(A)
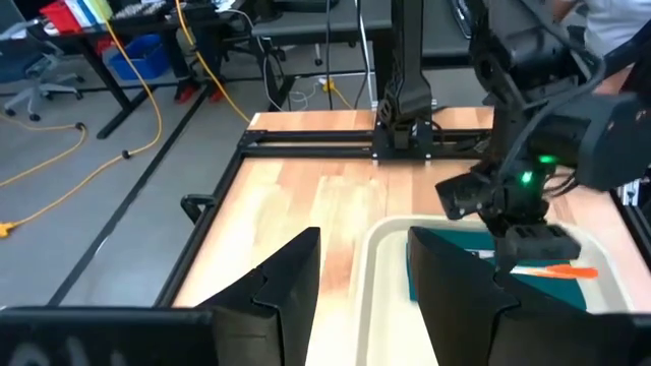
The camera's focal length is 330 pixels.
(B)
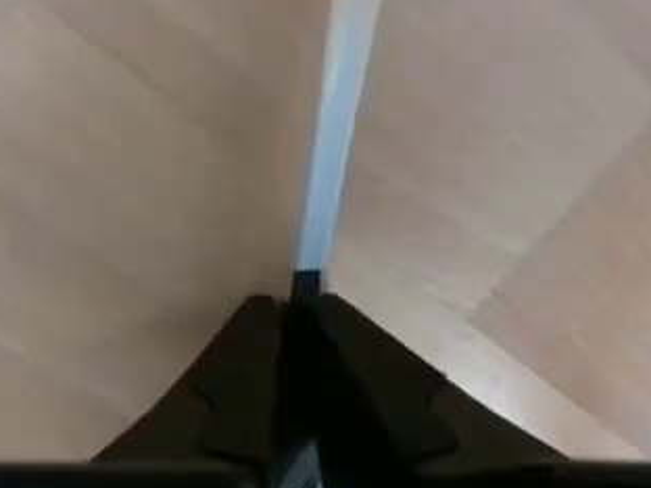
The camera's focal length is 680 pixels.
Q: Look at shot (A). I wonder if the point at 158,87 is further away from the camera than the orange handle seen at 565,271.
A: yes
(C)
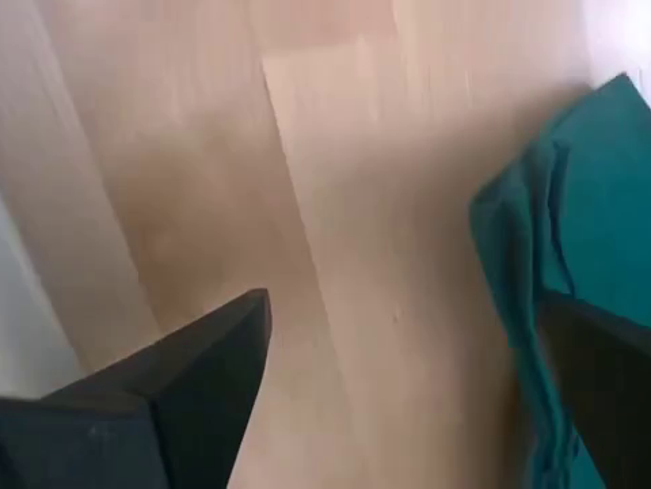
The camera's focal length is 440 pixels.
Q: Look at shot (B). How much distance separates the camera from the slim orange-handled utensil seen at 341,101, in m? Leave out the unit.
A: 0.09
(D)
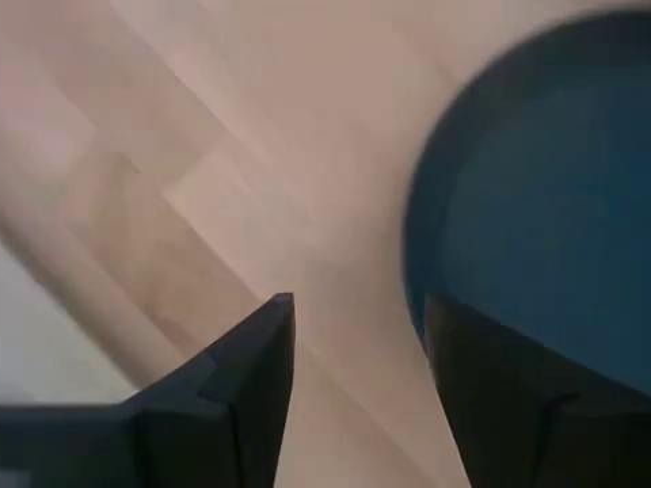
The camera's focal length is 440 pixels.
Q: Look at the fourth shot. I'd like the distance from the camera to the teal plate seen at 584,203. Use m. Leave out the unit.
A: 0.20
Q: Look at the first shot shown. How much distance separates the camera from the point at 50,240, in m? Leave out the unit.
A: 1.86
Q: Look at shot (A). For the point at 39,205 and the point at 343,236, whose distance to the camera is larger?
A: point at 39,205
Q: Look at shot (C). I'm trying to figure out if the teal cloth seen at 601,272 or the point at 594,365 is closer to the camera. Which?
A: point at 594,365
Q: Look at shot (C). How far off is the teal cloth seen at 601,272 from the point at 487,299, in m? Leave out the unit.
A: 0.04
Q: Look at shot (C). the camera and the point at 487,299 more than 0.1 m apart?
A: yes
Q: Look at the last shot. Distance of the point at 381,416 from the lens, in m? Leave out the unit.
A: 0.21
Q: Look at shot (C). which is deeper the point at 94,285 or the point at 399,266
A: point at 399,266
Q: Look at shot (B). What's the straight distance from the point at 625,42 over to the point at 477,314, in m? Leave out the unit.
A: 0.04
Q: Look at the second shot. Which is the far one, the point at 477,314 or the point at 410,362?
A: point at 477,314
